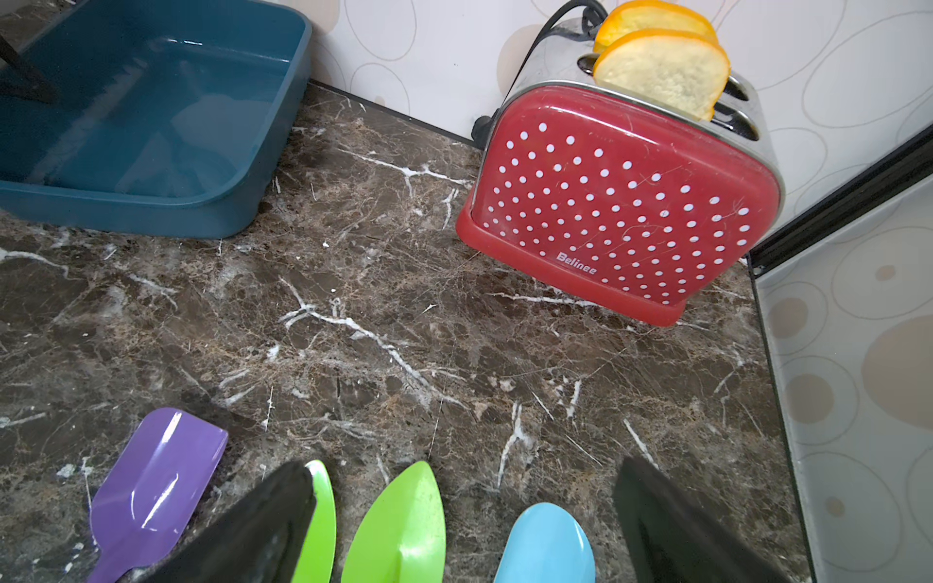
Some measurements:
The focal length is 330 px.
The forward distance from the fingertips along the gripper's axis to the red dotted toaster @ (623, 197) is 8.6 inches.
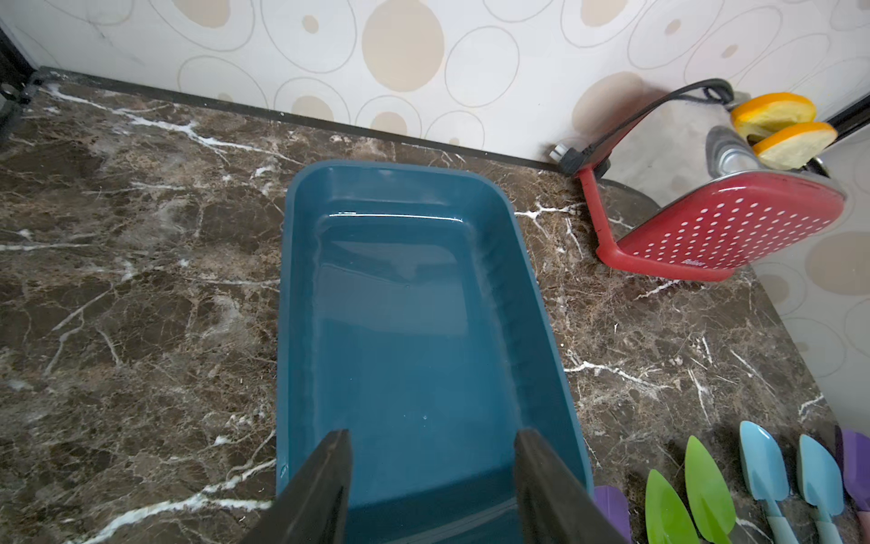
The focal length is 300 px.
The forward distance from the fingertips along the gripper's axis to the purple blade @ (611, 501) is 4.6 inches.
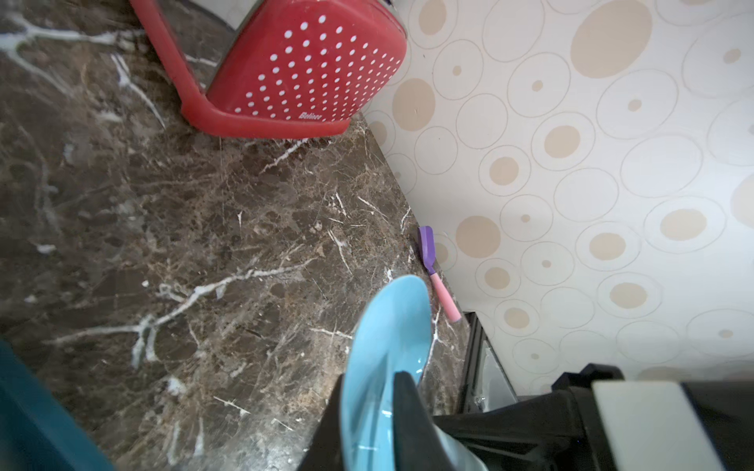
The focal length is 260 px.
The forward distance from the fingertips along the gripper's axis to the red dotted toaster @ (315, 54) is 9.6 inches.
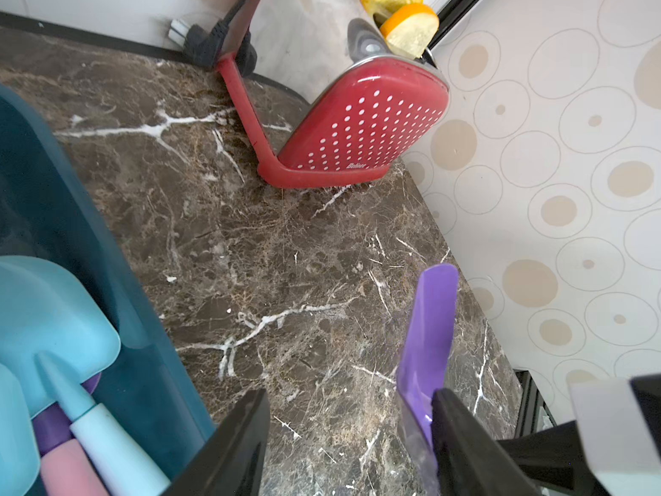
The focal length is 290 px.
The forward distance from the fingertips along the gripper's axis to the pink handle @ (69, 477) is 1.0 inches.
